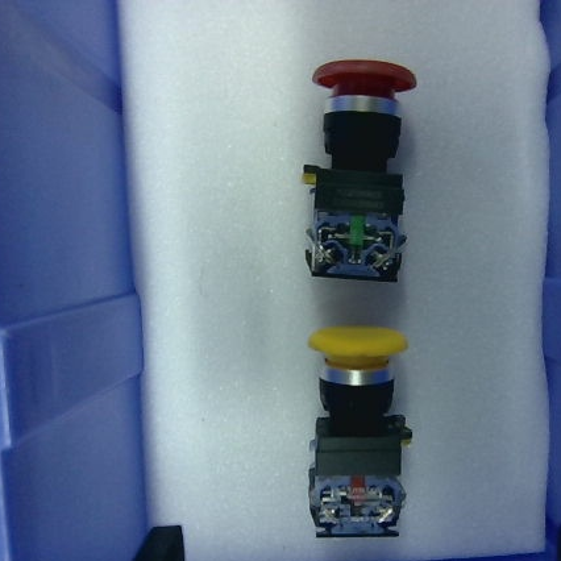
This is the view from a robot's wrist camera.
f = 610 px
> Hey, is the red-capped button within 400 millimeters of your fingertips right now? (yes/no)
yes
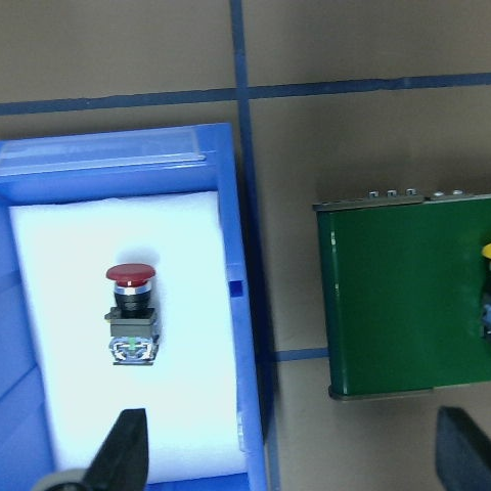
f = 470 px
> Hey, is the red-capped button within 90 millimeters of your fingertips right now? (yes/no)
no
